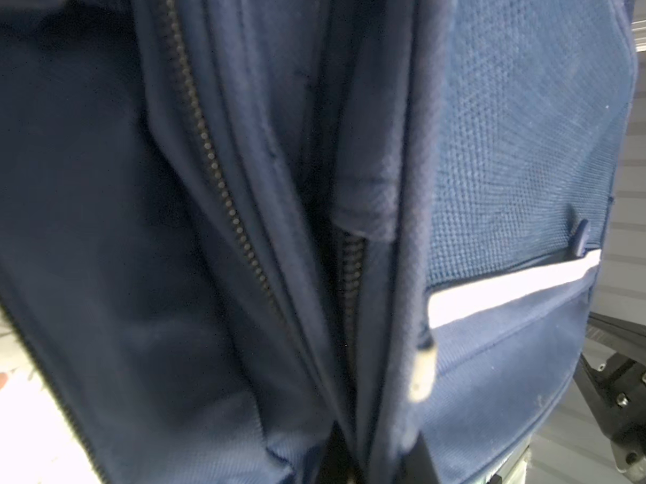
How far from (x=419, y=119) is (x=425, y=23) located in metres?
0.01

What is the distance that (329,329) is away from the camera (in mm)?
72

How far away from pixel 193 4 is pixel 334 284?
0.163 feet

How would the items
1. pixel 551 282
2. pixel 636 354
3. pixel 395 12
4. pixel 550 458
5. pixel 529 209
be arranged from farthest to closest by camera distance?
pixel 550 458 → pixel 636 354 → pixel 551 282 → pixel 529 209 → pixel 395 12

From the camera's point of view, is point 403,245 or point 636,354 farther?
point 636,354

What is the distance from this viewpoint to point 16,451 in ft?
0.44

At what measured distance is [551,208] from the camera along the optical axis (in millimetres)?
114

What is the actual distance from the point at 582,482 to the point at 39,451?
82.8 cm

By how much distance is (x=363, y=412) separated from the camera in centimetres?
7.1

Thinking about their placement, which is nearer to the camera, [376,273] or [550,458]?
[376,273]

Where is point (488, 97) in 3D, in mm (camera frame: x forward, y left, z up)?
(65, -33, 27)

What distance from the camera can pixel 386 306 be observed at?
0.212 feet

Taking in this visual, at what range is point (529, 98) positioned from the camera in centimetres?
7.6

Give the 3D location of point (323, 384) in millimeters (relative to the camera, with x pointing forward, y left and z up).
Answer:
(76, -1, -27)

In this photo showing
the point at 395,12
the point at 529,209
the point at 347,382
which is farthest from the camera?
the point at 529,209

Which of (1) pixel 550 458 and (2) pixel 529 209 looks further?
(1) pixel 550 458

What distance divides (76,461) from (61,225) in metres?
0.10

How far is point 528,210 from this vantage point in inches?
3.91

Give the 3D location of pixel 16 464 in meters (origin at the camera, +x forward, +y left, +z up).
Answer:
(0.136, 0.097, -0.066)

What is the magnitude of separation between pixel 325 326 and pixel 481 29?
59mm

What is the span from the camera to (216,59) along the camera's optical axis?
56mm

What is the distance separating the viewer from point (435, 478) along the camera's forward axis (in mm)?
68

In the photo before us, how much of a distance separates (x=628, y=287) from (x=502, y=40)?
0.75 m
